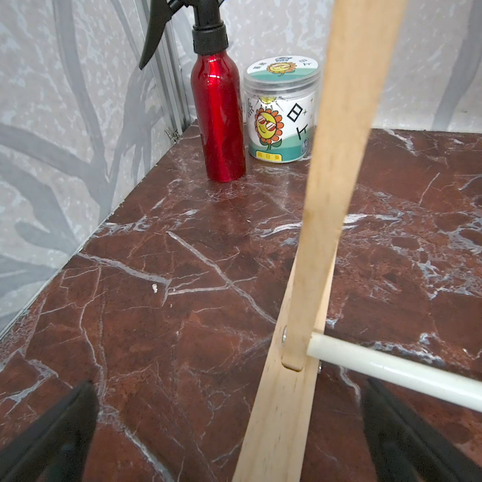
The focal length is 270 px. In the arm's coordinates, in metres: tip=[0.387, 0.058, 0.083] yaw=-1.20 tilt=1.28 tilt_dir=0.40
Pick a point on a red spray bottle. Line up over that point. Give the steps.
Red spray bottle: at (220, 121)
Where the gripper would land: (239, 435)
Error right in the image ~ -0.008 m
Error up in the image ~ 0.237 m
Image right, in the arm's axes = (cos(yaw), sin(yaw)) = (cos(-1.20), sin(-1.20)) = (0.362, -0.932)
Image up, in the arm's axes = (-sin(yaw), cos(yaw)) = (0.932, 0.362)
Move = error right * image right + error up * image up = -0.008 * (0.362, -0.932) + 0.237 * (0.932, 0.362) = (0.218, 0.093) m
Goal = tip + move = (0.387, 0.058) + (0.218, 0.093) = (0.605, 0.151) m
Distance to move = sqrt(0.218**2 + 0.093**2) = 0.237 m
Lined up already (within 0.02 m)? 0.237 >= 0.02, so no
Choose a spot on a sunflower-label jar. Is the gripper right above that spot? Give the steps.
Sunflower-label jar: at (282, 113)
Where the gripper would land: (239, 435)
Error right in the image ~ 0.057 m
Error up in the image ~ 0.260 m
Image right, in the arm's axes = (cos(yaw), sin(yaw)) = (cos(-1.20), sin(-1.20)) = (0.362, -0.932)
Image up, in the arm's axes = (-sin(yaw), cos(yaw)) = (0.932, 0.362)
Move = error right * image right + error up * image up = 0.057 * (0.362, -0.932) + 0.260 * (0.932, 0.362) = (0.263, 0.041) m
Goal = tip + move = (0.387, 0.058) + (0.263, 0.041) = (0.650, 0.099) m
Distance to move = sqrt(0.263**2 + 0.041**2) = 0.266 m
Lined up (within 0.02 m)? 0.266 >= 0.02, so no
